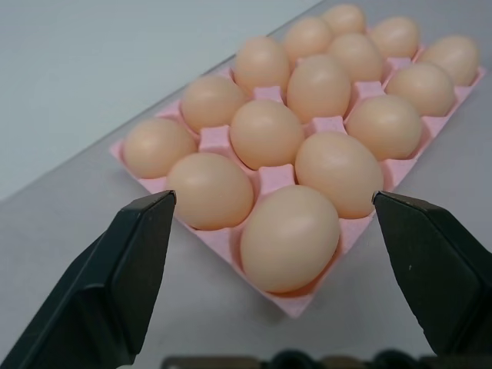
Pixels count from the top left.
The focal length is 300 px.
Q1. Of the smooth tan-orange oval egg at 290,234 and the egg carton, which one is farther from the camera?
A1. The egg carton

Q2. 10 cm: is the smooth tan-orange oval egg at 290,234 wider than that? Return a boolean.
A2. False

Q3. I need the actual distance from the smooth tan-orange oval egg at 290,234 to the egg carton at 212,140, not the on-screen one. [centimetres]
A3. 7.6 cm

